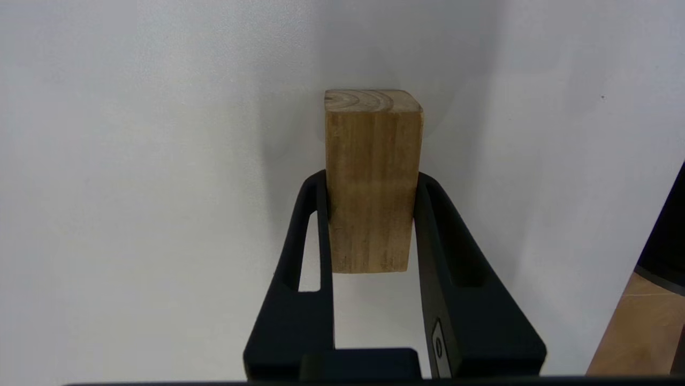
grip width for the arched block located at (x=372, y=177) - 0.03 m
